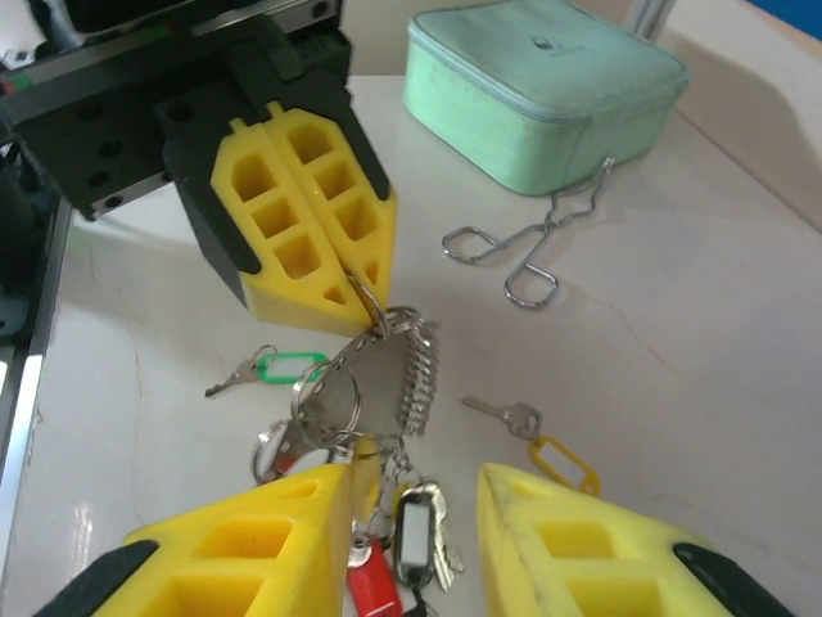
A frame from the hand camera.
Vertical direction of the red tag @ (373, 585) from the yellow tag @ (552, 456) in the frame: down
In the camera's frame, moving the red tag @ (373, 585) to where the key @ (523, 420) is takes 0.093 m to the right, 0.062 m up and 0.085 m forward.
If the yellow tag @ (552, 456) were picked up and set down at the red tag @ (373, 585), it would have traveled across the image to the left.
